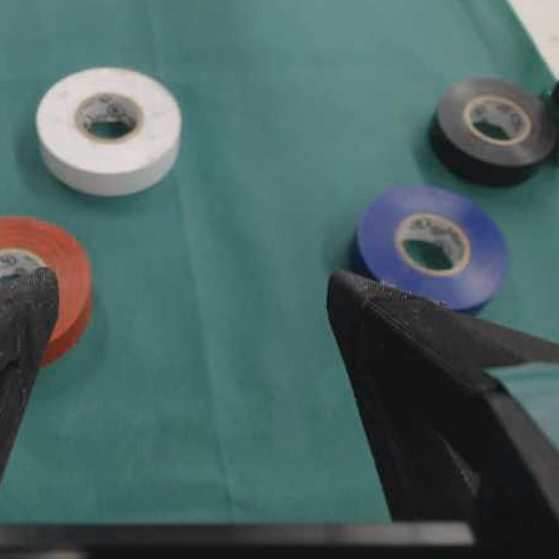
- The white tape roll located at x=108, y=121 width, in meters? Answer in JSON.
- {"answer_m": 0.074}
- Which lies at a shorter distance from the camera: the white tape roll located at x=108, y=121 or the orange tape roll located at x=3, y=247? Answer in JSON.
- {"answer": "orange tape roll"}
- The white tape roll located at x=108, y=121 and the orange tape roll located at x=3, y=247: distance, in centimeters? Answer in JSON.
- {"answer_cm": 11.0}
